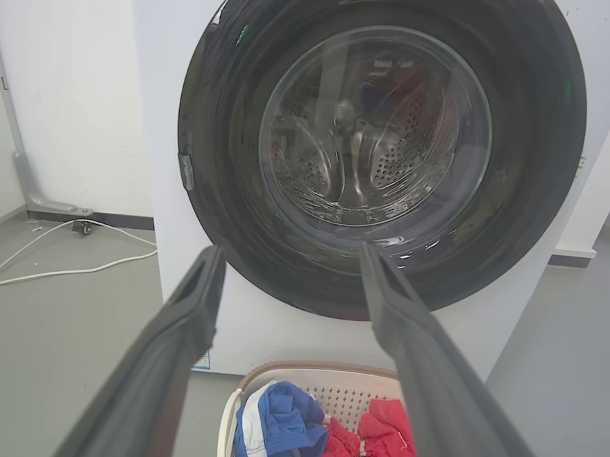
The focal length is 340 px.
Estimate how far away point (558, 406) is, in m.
0.695
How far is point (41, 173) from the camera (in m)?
1.108
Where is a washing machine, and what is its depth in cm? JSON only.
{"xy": [364, 116], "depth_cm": 46.6}
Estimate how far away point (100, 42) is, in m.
0.913
